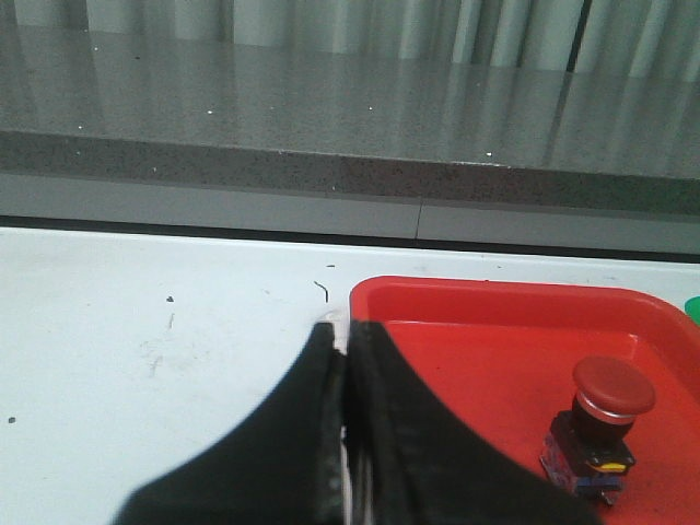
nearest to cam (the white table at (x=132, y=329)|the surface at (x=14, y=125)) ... white table at (x=132, y=329)
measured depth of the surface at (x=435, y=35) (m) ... 1.119
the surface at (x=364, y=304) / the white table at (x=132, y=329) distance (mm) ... 172
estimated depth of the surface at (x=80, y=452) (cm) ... 30.1
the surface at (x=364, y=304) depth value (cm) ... 39.8
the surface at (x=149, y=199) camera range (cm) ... 52.7
